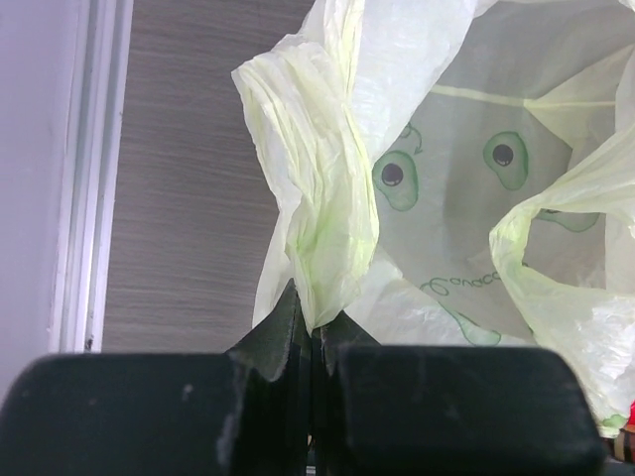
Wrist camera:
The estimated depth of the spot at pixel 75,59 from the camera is 14.7 inches.
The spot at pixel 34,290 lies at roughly 15.2 inches from the camera.
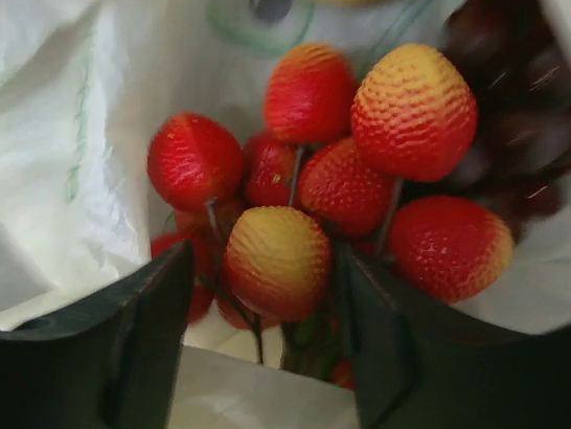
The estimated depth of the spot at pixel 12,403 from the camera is 2.0 inches.
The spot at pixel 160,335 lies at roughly 4.1 inches from the camera.
